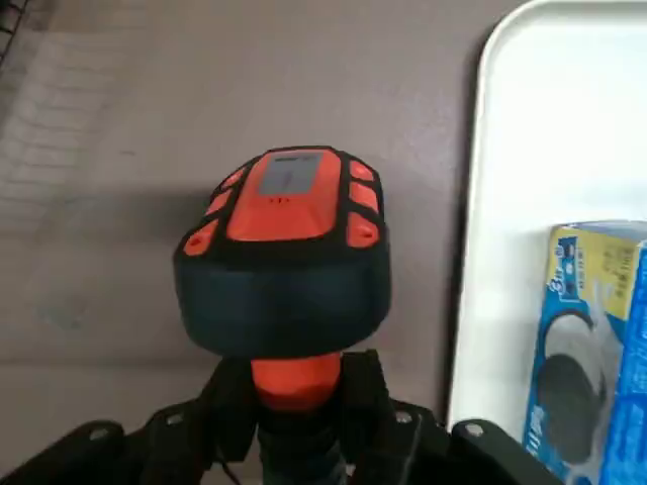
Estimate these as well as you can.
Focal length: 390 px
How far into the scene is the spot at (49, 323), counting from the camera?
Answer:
approximately 25.0 centimeters
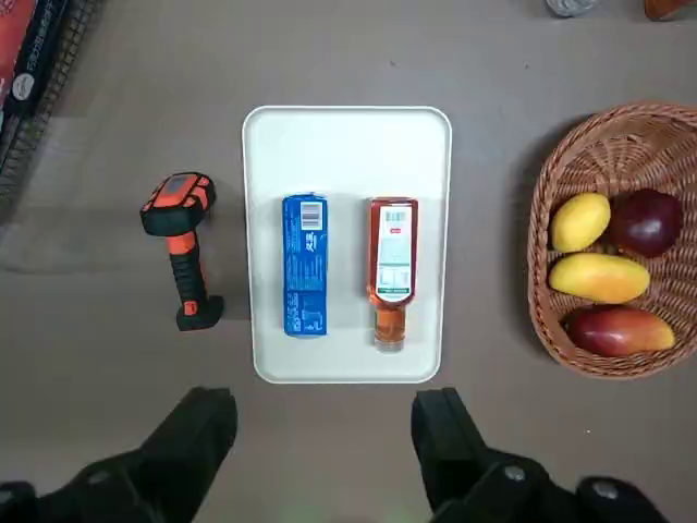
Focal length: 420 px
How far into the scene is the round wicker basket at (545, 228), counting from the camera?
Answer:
approximately 50.7 centimeters
